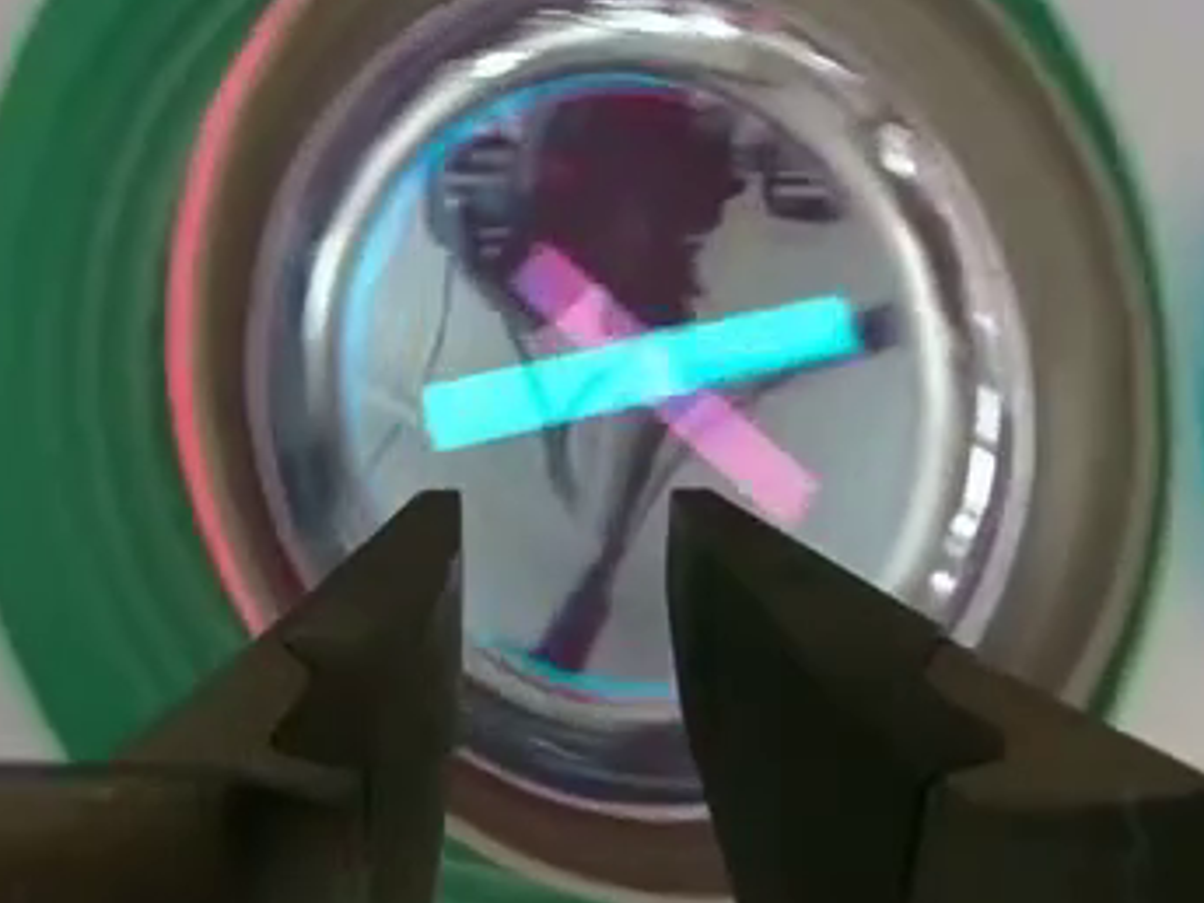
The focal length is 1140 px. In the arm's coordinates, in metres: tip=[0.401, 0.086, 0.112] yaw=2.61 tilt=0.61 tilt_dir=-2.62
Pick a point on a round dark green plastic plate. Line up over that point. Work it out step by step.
Round dark green plastic plate: at (78, 292)
Going straight down, the gripper lands at: (313, 534)
Error right in the image ≈ -0.045 m
Error up in the image ≈ 0.039 m
Image right, in the arm's axes = (cos(yaw), sin(yaw)) = (cos(2.61), sin(2.61)) = (-0.862, 0.507)
Image up, in the arm's axes = (-sin(yaw), cos(yaw)) = (-0.507, -0.862)
Move = error right × image right + error up × image up = -0.045 × (-0.862, 0.507) + 0.039 × (-0.507, -0.862) = (0.019, -0.056) m
Goal = tip + move = (0.401, 0.086) + (0.019, -0.056) = (0.420, 0.030) m
Distance to move = √(0.019² + (-0.056)²) = 0.059 m
Already lined up (within 0.02 m)? 0.059 ≥ 0.02, so no
